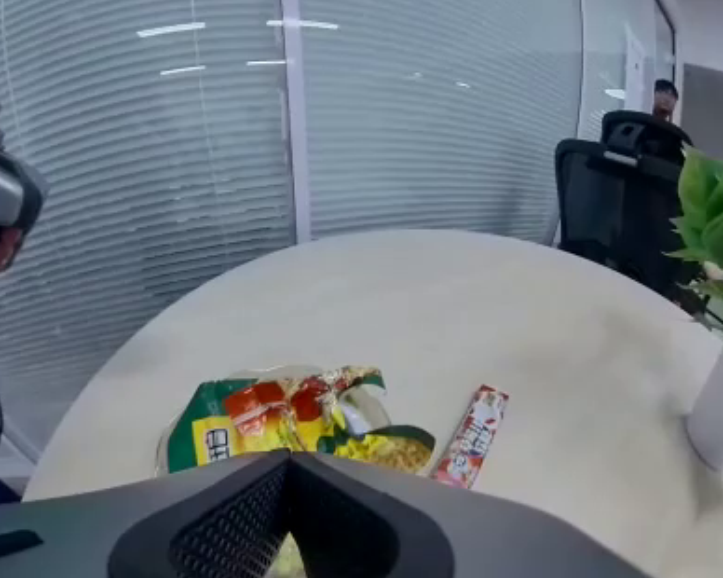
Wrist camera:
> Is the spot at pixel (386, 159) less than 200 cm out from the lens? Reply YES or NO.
YES
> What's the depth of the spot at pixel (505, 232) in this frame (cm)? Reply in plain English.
In camera coordinates, the spot at pixel (505, 232) has a depth of 100.8 cm.
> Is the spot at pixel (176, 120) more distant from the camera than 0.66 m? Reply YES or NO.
NO
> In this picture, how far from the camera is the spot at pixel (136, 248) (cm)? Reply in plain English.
From where the picture was taken, the spot at pixel (136, 248) is about 45.2 cm away.
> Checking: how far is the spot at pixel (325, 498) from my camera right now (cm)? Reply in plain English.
From the lens, the spot at pixel (325, 498) is about 7.2 cm away.
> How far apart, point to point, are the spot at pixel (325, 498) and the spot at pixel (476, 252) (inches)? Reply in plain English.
The vector from the spot at pixel (325, 498) to the spot at pixel (476, 252) has a length of 21.9 in.
